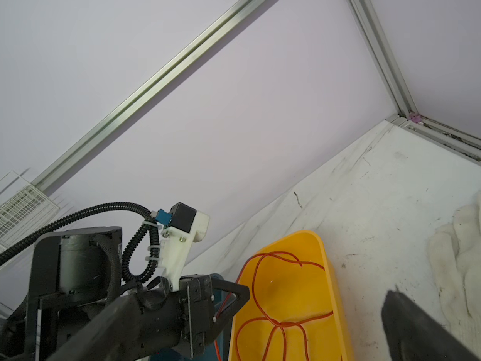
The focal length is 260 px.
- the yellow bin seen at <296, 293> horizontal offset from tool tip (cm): right 6.9
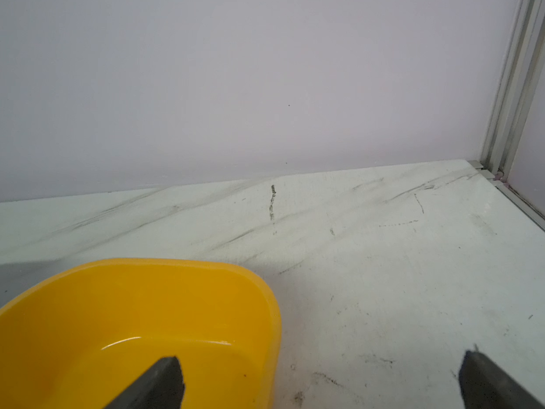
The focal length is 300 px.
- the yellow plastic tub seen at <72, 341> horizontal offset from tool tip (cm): left 15.9
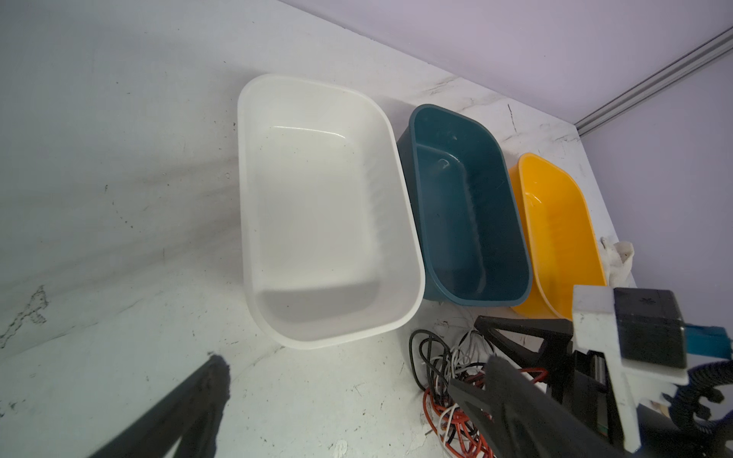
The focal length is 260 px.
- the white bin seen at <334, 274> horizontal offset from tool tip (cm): left 2.5
